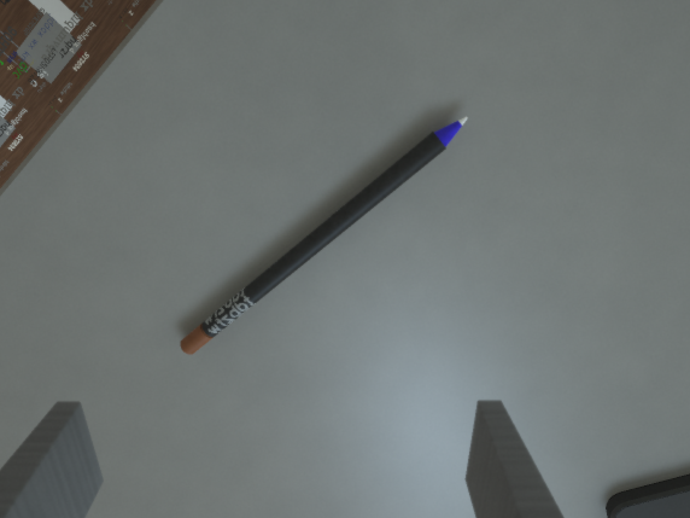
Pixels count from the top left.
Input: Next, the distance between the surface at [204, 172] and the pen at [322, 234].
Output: roughly 4.8 centimeters
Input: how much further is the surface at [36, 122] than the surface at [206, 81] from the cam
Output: roughly 85.7 centimeters
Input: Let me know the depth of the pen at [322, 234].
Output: roughly 18.1 centimeters
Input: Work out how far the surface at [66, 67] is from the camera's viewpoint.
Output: roughly 97.1 centimeters
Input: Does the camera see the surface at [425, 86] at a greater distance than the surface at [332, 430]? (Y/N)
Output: N
